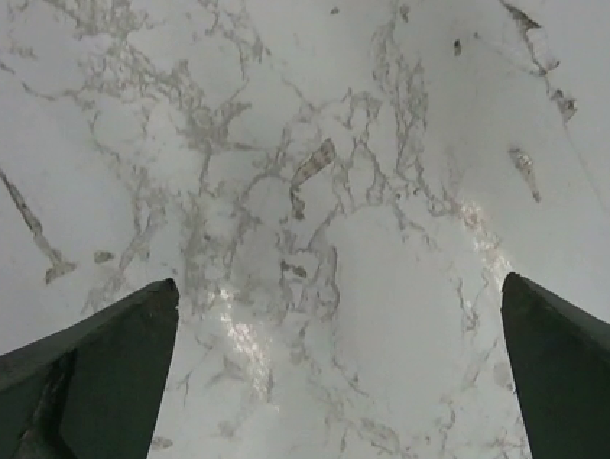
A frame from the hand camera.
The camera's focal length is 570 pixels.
| real distance the spot at pixel x=550, y=400 to the spot at pixel x=492, y=340 | 6.2 in |
| real distance the spot at pixel x=149, y=139 to the spot at pixel x=273, y=306 | 3.8 in |
| real distance the spot at pixel x=411, y=340 to the spot at pixel x=126, y=372 | 6.8 in |
| the spot at pixel x=550, y=400 depth | 4.5 in |
| distance camera to the spot at pixel x=126, y=372 | 4.6 in |
| the spot at pixel x=492, y=340 depth | 10.4 in |
| the spot at pixel x=149, y=139 distance from lens | 10.5 in |
| depth of the spot at pixel x=367, y=32 | 10.3 in |
